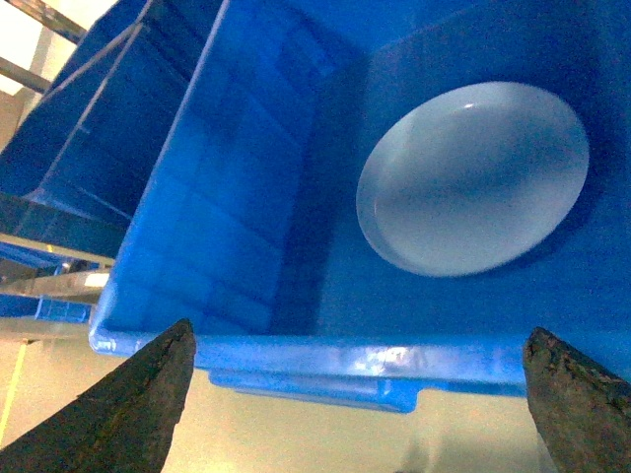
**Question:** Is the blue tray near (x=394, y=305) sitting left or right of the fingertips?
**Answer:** Right!

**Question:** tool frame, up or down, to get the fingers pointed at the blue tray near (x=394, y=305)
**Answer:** You'd move down.

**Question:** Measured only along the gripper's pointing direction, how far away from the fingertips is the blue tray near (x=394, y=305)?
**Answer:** Still 19.3 centimetres.

